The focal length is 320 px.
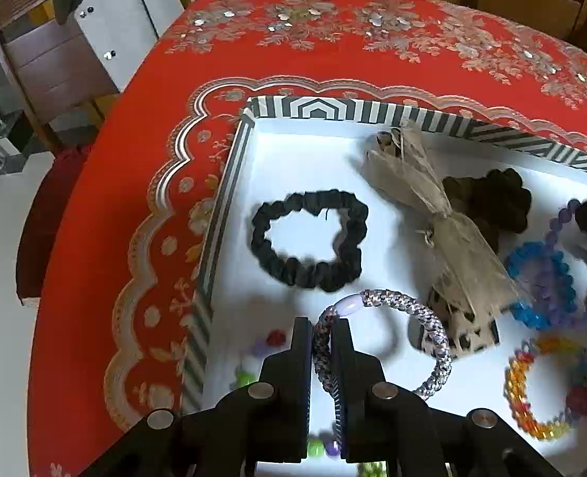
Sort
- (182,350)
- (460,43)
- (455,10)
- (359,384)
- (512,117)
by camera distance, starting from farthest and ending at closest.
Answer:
(455,10) > (460,43) > (512,117) > (182,350) > (359,384)

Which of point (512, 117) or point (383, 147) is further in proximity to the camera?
point (512, 117)

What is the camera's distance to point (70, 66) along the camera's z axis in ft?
1.754

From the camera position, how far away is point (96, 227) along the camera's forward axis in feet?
0.668

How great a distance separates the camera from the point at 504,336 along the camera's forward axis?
155mm

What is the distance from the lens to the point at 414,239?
0.600 ft

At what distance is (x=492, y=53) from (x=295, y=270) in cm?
34.4

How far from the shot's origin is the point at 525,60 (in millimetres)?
280

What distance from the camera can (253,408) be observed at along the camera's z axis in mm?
71

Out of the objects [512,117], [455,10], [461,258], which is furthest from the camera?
[455,10]

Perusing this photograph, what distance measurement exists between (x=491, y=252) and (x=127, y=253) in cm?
21.2

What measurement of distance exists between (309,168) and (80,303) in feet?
0.587

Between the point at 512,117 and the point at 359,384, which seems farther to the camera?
the point at 512,117

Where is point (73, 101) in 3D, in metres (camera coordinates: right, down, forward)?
(-0.546, -0.340, 0.612)

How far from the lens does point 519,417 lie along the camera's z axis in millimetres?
132

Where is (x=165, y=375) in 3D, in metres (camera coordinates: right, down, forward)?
(-0.073, 0.075, 0.160)

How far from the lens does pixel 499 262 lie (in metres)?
0.132

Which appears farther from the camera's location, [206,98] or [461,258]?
[206,98]

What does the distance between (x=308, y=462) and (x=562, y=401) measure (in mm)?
162

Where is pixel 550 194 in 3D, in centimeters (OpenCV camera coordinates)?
(19.7, -3.7, 19.2)

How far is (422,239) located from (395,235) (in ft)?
0.055

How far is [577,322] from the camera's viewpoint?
15.0cm

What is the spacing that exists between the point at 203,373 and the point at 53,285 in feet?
0.471
